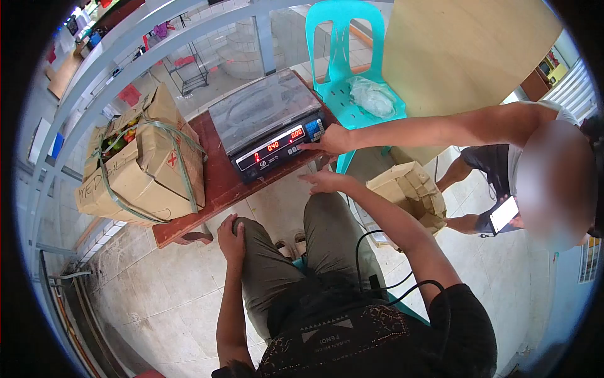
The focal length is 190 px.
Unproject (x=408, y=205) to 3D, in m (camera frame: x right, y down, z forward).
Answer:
(0.578, 0.117, 1.038)

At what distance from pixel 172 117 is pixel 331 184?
17.74 inches

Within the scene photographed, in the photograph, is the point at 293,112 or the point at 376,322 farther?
the point at 293,112

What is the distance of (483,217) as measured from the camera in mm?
590

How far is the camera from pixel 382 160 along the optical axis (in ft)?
3.78

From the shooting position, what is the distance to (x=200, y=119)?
709 millimetres

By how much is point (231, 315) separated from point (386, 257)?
889mm

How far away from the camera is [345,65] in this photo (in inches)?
31.24

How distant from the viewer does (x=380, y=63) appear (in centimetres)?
77.0

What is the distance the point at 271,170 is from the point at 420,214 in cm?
86.0

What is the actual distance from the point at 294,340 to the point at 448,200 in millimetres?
1351

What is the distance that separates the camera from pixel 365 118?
0.77m

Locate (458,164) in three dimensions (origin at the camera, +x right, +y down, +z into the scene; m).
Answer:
(0.728, -0.102, 0.742)

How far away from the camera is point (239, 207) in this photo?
104.1cm

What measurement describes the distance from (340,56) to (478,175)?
142.4 cm

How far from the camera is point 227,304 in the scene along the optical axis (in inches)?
14.46

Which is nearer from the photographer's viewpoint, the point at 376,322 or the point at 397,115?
the point at 376,322

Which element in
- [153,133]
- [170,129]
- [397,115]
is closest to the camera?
[153,133]

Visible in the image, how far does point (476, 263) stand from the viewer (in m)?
0.96

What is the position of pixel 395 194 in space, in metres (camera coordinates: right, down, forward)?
(0.502, 0.055, 1.060)

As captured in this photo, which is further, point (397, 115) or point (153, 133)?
point (397, 115)

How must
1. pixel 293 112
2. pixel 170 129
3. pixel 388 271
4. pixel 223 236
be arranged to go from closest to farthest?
pixel 170 129, pixel 223 236, pixel 293 112, pixel 388 271

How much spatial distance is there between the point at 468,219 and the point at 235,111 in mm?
1081
